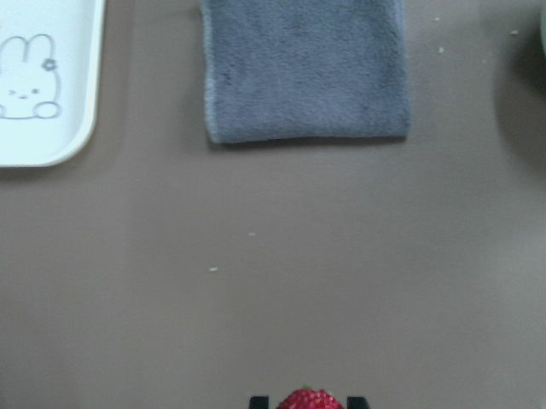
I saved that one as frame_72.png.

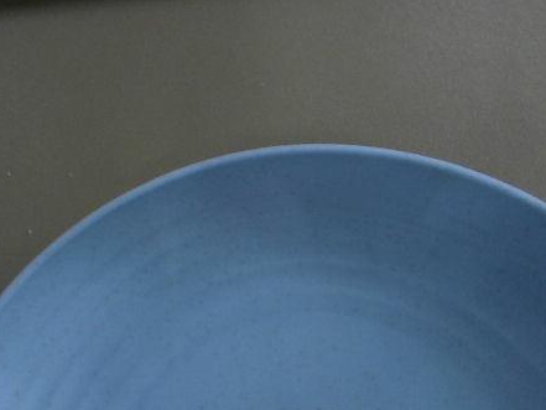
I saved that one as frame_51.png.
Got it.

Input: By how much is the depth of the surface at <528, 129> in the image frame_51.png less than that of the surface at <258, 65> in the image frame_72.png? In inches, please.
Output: 2.3 inches
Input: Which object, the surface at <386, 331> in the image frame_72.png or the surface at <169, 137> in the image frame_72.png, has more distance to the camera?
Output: the surface at <169, 137> in the image frame_72.png
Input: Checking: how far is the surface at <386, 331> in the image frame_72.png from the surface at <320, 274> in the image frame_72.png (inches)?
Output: roughly 1.9 inches
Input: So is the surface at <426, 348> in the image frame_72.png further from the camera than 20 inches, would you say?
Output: no
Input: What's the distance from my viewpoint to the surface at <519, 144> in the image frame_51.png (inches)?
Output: roughly 7.3 inches
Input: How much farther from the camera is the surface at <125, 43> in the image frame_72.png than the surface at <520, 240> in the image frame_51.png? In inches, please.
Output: 4.5 inches
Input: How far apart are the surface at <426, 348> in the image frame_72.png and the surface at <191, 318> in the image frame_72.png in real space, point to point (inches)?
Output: roughly 5.3 inches
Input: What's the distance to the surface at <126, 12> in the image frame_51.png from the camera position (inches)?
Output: roughly 8.3 inches
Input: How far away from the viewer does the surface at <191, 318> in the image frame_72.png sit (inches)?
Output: roughly 9.2 inches
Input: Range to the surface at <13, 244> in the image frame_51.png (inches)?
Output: roughly 7.7 inches
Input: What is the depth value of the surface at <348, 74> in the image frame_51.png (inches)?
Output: roughly 7.7 inches
